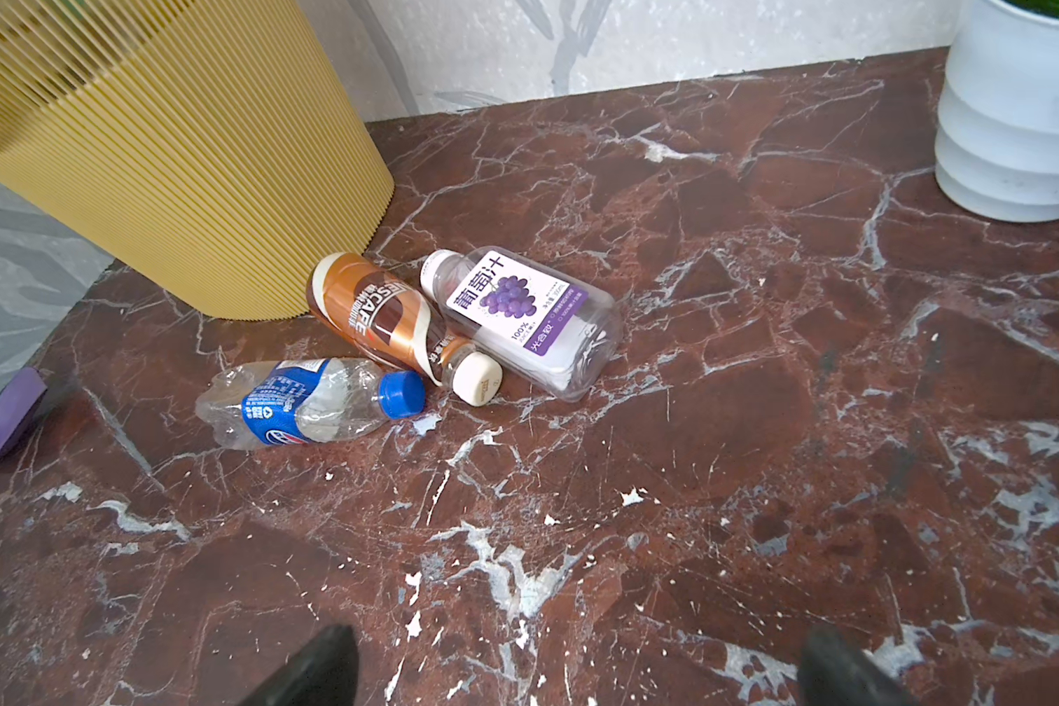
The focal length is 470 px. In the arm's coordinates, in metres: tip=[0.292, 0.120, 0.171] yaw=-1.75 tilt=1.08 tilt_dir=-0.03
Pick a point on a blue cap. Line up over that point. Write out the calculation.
Blue cap: pixel (399, 386)
Spot straight below the gripper: (659, 688)
Gap right in the image: about -0.153 m
Gap up in the image: about 0.163 m
Image right, in the arm's axes = (cos(yaw), sin(yaw)) = (cos(-1.75), sin(-1.75)) = (-0.178, -0.984)
Image up, in the arm's axes = (-sin(yaw), cos(yaw)) = (0.984, -0.178)
Move = gap right * image right + gap up * image up = -0.153 * (-0.178, -0.984) + 0.163 * (0.984, -0.178) = (0.188, 0.122) m
Goal = tip + move = (0.292, 0.120) + (0.188, 0.122) = (0.480, 0.242) m
Length of the move = sqrt(0.188^2 + 0.122^2) = 0.224 m
Lined up before moving (within 0.02 m)? 0.224 >= 0.02, so no
